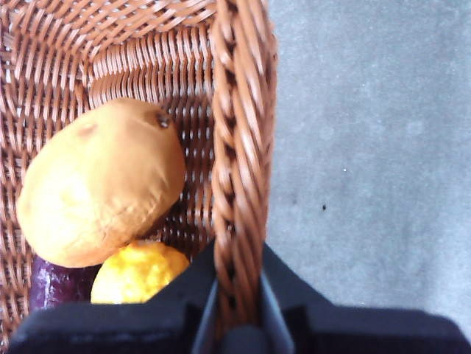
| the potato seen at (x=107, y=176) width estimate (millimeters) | 78 |
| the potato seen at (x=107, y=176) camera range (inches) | 5.3 |
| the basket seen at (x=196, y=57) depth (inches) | 7.1 |
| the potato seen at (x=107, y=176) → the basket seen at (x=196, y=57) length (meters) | 0.085 |
